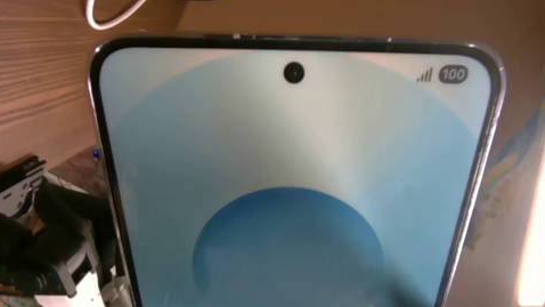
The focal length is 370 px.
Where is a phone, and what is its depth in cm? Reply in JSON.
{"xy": [297, 146], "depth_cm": 6.7}
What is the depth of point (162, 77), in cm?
6.2
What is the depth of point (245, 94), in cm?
6.3
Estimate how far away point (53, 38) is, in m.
0.44
